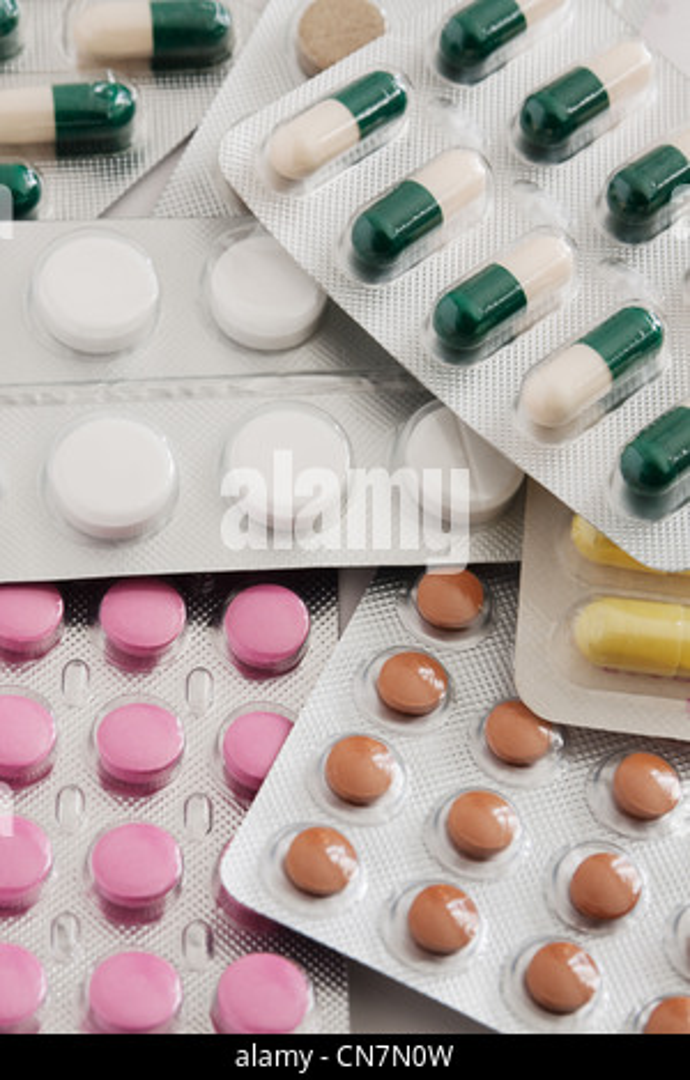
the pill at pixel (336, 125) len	0.017 meters.
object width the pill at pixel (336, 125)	0.006 meters.
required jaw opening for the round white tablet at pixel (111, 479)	0.013 meters.
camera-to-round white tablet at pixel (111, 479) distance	0.271 meters.
